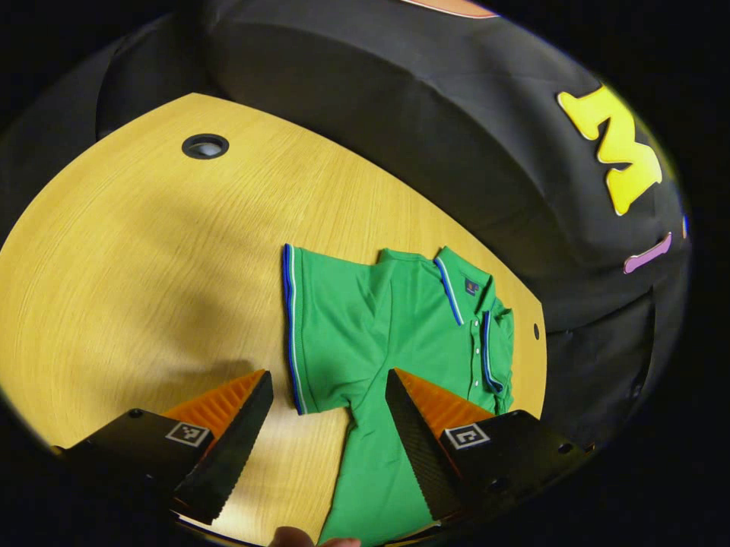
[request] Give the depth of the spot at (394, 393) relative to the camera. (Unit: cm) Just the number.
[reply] 13.2
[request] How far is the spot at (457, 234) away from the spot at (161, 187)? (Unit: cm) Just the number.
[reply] 43.3
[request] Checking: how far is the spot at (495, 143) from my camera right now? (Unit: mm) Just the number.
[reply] 263
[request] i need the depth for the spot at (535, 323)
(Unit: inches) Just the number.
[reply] 21.8
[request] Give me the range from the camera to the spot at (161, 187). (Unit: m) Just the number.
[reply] 0.144
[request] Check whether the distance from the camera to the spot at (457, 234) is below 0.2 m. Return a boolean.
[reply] False
